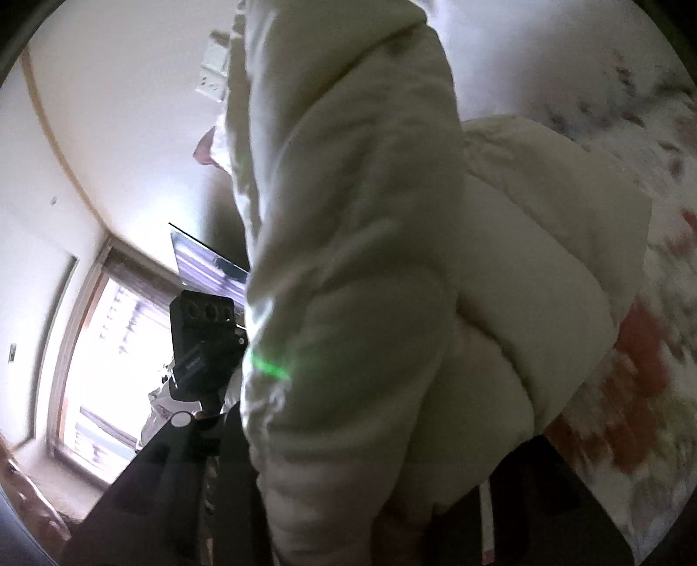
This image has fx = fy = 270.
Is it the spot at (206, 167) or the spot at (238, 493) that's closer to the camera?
spot at (238, 493)
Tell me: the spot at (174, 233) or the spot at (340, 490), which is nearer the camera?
spot at (340, 490)
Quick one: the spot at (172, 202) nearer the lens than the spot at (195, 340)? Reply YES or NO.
NO
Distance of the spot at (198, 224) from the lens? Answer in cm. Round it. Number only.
91
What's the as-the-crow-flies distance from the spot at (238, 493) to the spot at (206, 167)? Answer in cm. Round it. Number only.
82
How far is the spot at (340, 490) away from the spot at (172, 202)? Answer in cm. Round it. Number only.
110
